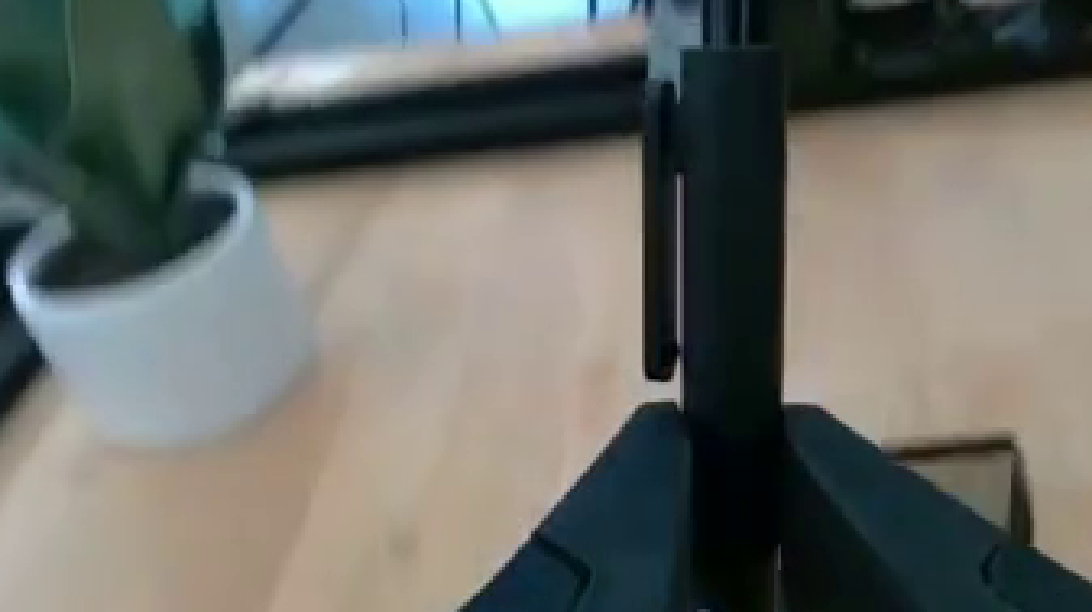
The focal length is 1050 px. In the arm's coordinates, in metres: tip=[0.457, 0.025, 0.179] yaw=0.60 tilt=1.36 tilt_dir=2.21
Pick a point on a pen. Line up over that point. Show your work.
Pen: at (714, 364)
Spot straight below the gripper: (727, 439)
Offset right in the image ≈ 0.001 m
Offset up in the image ≈ -0.004 m
Image right, in the arm's axes = (cos(yaw), sin(yaw)) = (cos(0.60), sin(0.60)) = (0.825, 0.565)
Image up, in the arm's axes = (-sin(yaw), cos(yaw)) = (-0.565, 0.825)
Move = offset right × image right + offset up × image up = 0.001 × (0.825, 0.565) + (-0.004) × (-0.565, 0.825) = (0.003, -0.003) m
Goal = tip + move = (0.457, 0.025) + (0.003, -0.003) = (0.460, 0.022) m
Distance to move = √(0.003² + (-0.003)²) = 0.004 m
Lined up before moving (within 0.02 m)? 0.004 < 0.02, so yes
